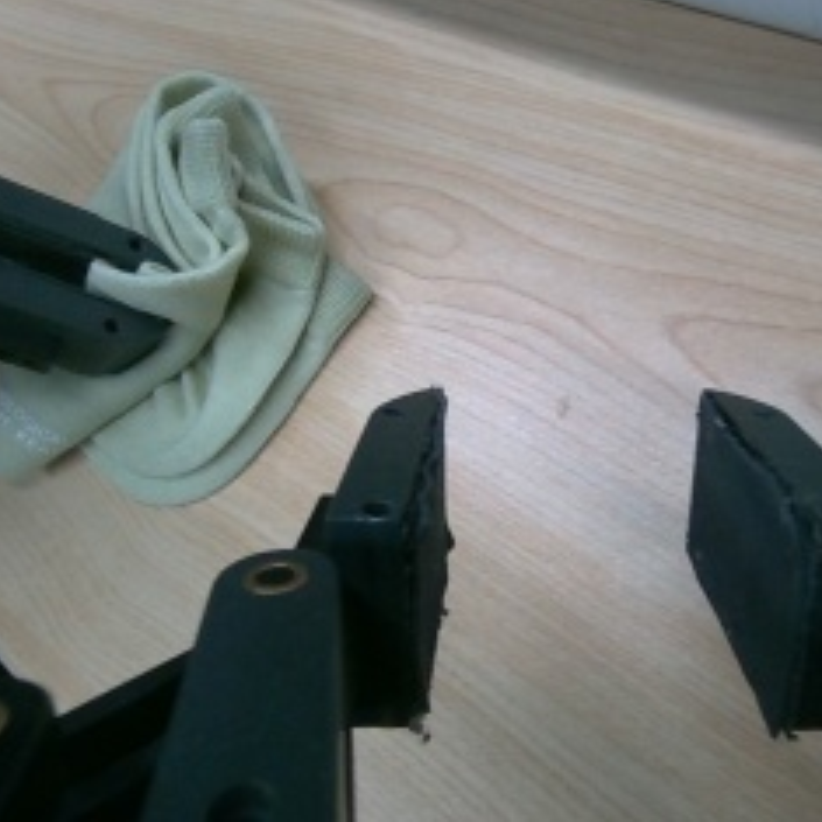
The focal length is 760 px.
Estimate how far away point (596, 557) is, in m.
0.138
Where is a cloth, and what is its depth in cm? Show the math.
Location: (176, 421)
Edge pixels: (106, 474), (284, 152)
Apparent size = √((284 - 106)² + (474 - 152)²) = 368 px
True size ≈ 8.7 cm
Depth = focal length × true size / apparent size = 760 × 8.7 / 368 = 18.0 cm
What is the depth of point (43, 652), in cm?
16.3
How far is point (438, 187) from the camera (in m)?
0.182
